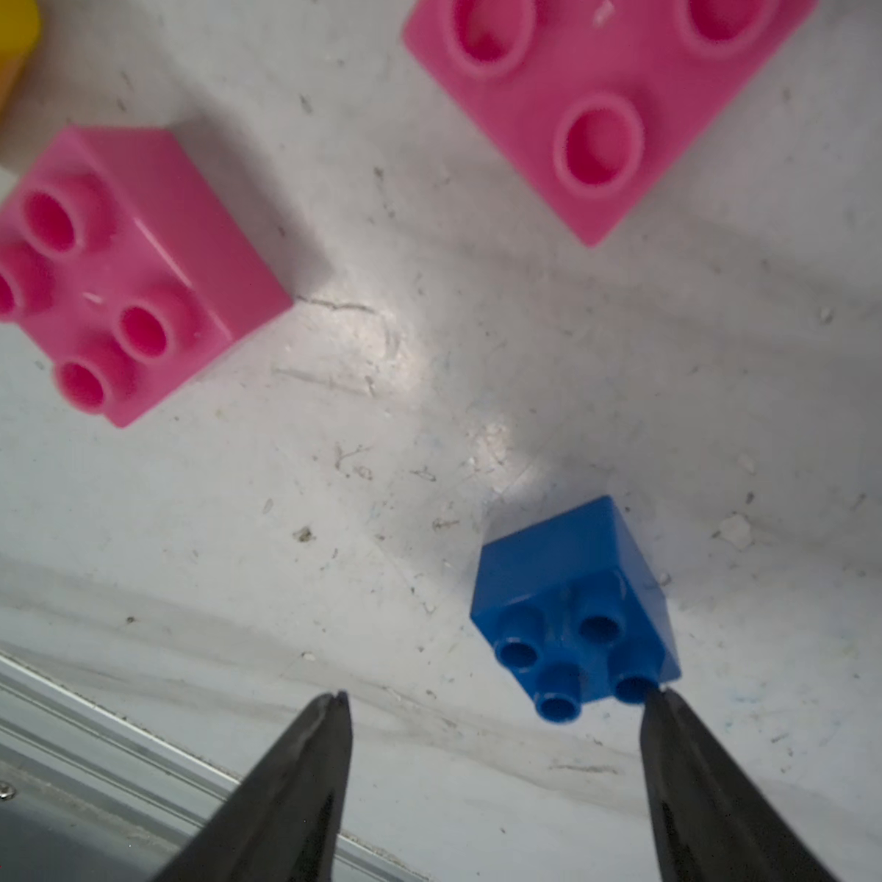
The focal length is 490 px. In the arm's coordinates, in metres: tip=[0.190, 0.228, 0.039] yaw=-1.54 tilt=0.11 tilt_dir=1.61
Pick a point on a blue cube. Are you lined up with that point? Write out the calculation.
Blue cube: at (573, 603)
Going straight down, the gripper lands at: (508, 610)
Offset right in the picture ≈ 0.013 m
Offset up in the picture ≈ 0.026 m
Picture right, in the arm's axes = (cos(yaw), sin(yaw)) = (cos(-1.54), sin(-1.54)) = (0.031, -1.000)
Picture up, in the arm's axes = (-sin(yaw), cos(yaw)) = (1.000, 0.031)
Move = offset right × picture right + offset up × picture up = 0.013 × (0.031, -1.000) + 0.026 × (1.000, 0.031) = (0.026, -0.012) m
New position = tip + move = (0.190, 0.228) + (0.026, -0.012) = (0.216, 0.216) m
Distance to move = √(0.026² + (-0.012)²) = 0.029 m
Lined up (within 0.02 m)? 0.029 ≥ 0.02, so no
